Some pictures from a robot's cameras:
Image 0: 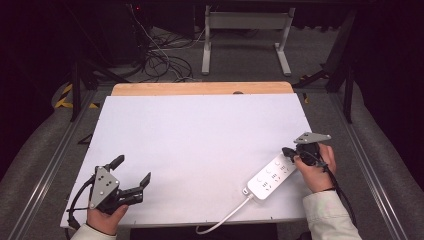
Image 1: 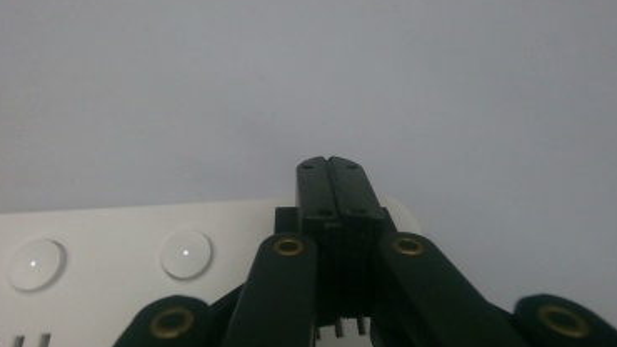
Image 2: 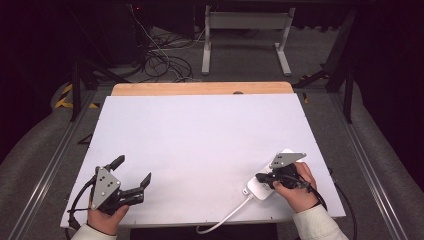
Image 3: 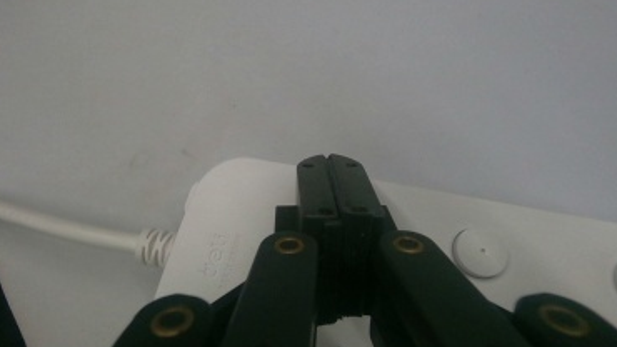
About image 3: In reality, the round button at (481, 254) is 0.6 inches wide.
